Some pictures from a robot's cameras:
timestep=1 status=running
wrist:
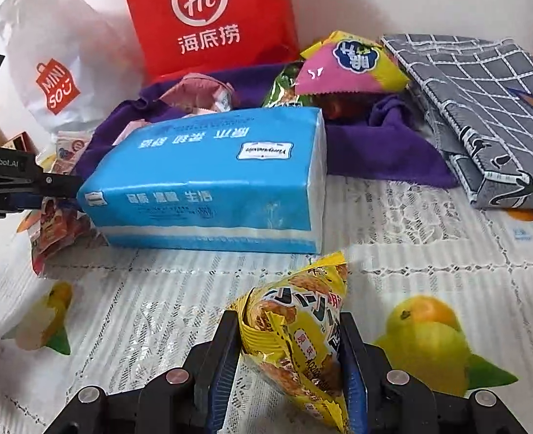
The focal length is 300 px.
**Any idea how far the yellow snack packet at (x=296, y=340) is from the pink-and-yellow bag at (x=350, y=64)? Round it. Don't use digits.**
twenty-two centimetres

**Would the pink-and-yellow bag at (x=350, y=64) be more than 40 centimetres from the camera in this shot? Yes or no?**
no

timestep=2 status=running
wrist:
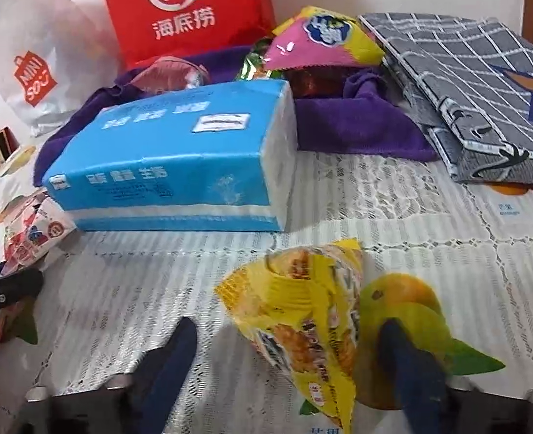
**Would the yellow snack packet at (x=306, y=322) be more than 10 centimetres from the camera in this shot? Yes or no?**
no

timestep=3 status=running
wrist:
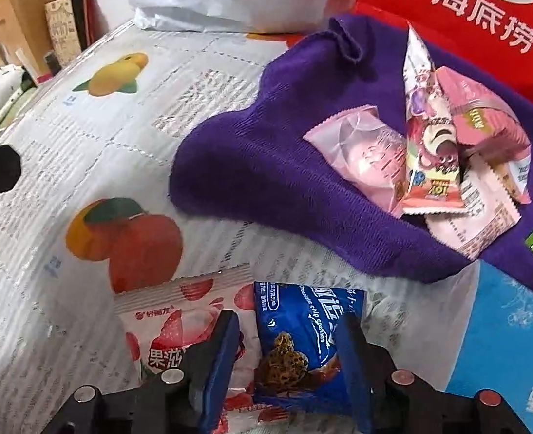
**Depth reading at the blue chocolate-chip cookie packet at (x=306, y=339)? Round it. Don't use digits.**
eleven centimetres

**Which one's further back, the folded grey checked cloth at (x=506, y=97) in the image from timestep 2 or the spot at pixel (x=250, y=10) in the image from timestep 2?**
the spot at pixel (x=250, y=10) in the image from timestep 2

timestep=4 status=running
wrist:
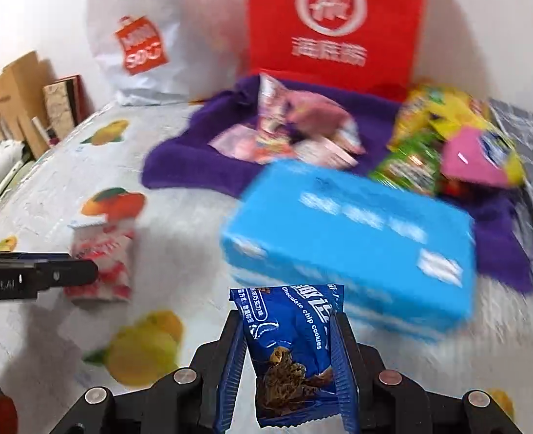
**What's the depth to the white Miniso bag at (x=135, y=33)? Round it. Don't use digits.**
thirty-six centimetres

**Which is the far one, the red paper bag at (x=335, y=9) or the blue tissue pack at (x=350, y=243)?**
the red paper bag

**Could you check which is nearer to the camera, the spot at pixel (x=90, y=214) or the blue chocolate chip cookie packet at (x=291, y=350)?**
the blue chocolate chip cookie packet at (x=291, y=350)

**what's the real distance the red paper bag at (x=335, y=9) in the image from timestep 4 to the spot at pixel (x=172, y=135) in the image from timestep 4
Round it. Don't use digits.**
twenty-six centimetres

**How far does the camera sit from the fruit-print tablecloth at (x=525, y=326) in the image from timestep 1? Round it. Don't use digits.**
eleven centimetres

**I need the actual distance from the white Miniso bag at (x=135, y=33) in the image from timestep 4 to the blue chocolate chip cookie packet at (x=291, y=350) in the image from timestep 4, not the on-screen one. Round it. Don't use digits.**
forty-six centimetres

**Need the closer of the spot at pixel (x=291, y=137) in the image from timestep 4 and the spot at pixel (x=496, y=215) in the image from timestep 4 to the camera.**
the spot at pixel (x=496, y=215) in the image from timestep 4

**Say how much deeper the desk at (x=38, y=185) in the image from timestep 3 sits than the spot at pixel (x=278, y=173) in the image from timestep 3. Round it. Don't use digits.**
four centimetres

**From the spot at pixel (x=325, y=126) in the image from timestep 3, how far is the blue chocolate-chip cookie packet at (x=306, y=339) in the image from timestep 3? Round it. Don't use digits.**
twelve centimetres

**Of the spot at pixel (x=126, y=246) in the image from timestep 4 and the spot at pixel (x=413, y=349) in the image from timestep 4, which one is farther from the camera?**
the spot at pixel (x=126, y=246) in the image from timestep 4

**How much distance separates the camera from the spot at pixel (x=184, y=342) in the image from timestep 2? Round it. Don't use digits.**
nine centimetres

